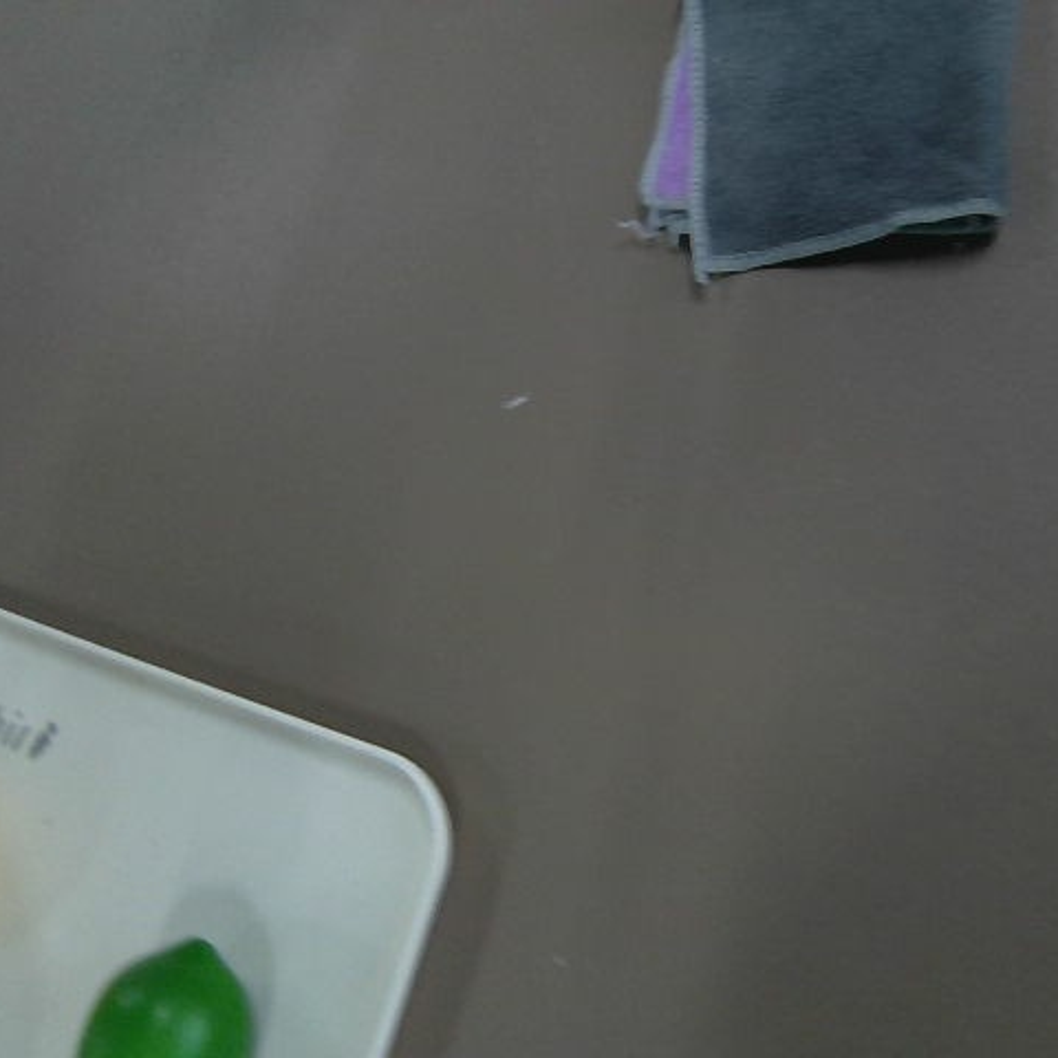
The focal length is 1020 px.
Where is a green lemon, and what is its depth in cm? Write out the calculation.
Location: (177, 1003)
Edge pixels: (100, 998), (245, 998)
Apparent size = 245 - 100 = 145 px
Physical size: about 4.8 cm
Depth = focal length * physical size / apparent size = 1020 * 4.8 / 145 = 33.8 cm
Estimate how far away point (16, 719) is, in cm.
42.2
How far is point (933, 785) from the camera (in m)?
0.314
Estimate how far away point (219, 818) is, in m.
0.383
